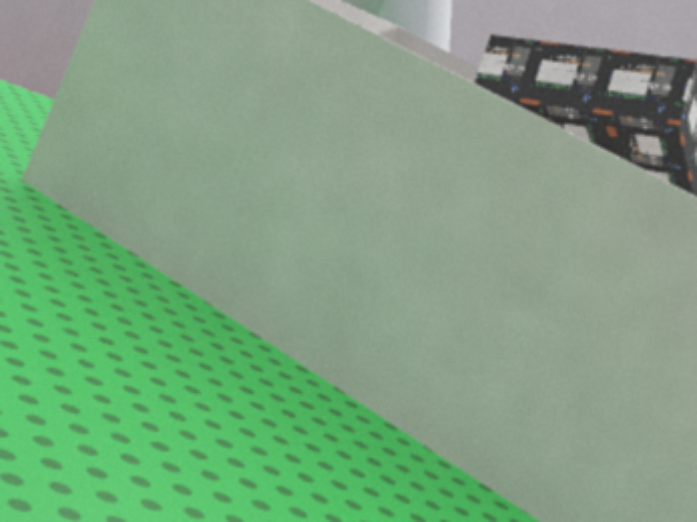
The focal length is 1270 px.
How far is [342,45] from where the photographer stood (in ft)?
2.83

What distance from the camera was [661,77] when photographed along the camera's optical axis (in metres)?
0.87

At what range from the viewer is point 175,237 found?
926 millimetres

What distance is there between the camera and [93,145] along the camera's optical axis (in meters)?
0.97

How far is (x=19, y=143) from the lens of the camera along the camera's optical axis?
110.9 centimetres

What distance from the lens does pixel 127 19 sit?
0.96 metres

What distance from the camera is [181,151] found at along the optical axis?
0.93 meters

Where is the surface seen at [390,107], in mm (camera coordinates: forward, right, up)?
(840, 28, 101)

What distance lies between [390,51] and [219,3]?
0.14 meters

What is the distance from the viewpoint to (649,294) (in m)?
0.74

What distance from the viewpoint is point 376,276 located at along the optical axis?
0.84m

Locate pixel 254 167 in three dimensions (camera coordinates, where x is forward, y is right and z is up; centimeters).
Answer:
(89.4, -6.4, 6.5)

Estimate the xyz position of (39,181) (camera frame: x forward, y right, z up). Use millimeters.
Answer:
(995, -232, 60)
